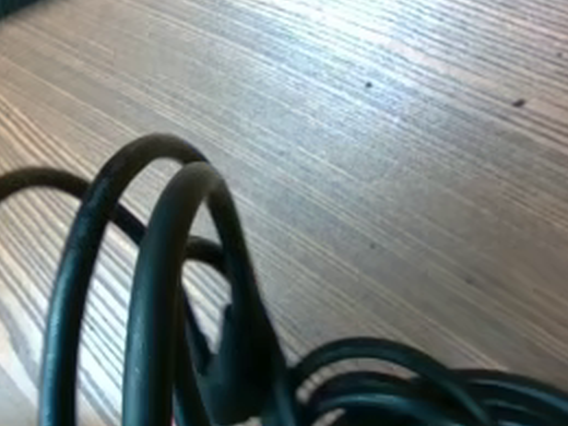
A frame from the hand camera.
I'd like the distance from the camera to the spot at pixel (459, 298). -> Approximately 30.1 centimetres
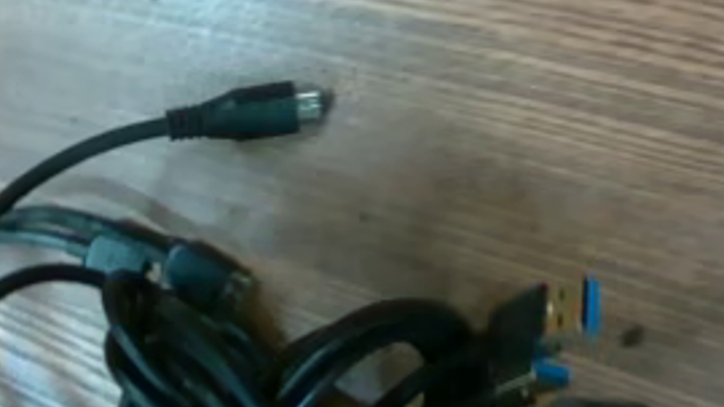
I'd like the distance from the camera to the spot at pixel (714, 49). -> Approximately 22.3 centimetres
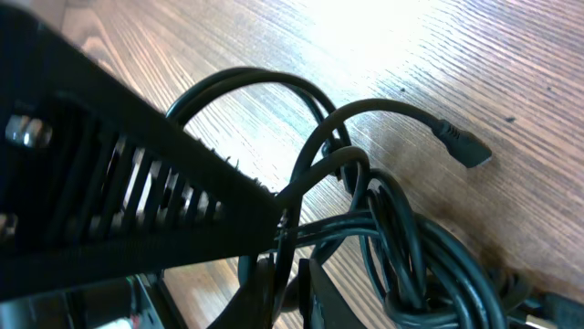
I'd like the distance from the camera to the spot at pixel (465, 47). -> Approximately 17.6 centimetres
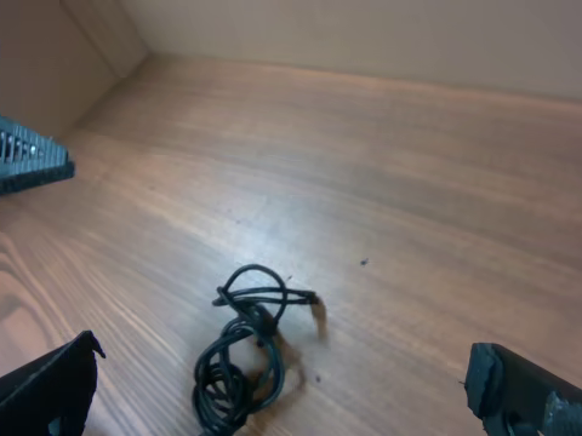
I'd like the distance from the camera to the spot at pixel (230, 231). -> Approximately 56.0 centimetres
